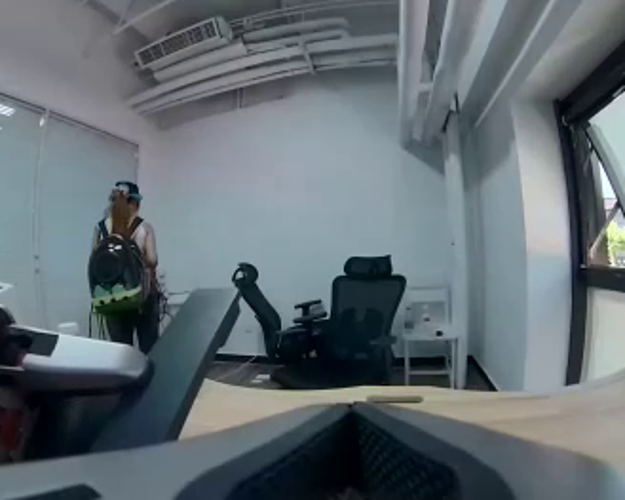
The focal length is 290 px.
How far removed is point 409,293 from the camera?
2.128 metres

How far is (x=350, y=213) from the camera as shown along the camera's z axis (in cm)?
241.0

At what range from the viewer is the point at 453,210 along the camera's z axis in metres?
1.785

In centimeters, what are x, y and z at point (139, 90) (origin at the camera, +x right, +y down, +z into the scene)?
(-191.2, -173.0, 273.9)

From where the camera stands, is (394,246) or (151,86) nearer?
(394,246)

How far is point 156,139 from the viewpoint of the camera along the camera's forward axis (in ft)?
9.900

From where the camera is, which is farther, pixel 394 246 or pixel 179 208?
pixel 179 208

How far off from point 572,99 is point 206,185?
9.592 ft

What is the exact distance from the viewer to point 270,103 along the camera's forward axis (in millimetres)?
2650

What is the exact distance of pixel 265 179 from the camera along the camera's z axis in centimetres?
263.4

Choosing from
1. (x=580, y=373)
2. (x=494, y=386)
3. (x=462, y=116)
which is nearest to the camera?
(x=580, y=373)

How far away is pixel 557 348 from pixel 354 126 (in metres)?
2.247

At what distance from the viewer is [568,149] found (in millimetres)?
1009

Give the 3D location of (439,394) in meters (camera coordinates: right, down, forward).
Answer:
(0.255, 0.296, 0.507)

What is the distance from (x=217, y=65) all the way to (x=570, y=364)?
3276 mm

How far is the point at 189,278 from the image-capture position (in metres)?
2.838

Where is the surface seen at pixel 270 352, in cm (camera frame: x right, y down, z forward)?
(-32.0, 75.5, 205.4)

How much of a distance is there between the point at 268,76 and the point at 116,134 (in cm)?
160.3

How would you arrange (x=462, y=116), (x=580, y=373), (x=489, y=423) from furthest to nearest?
(x=462, y=116) → (x=580, y=373) → (x=489, y=423)

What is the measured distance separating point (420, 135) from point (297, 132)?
110.6 cm

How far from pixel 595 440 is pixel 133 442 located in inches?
21.57

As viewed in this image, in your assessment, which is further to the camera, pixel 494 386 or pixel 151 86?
pixel 151 86

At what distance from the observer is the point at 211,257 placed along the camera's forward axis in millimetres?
2767
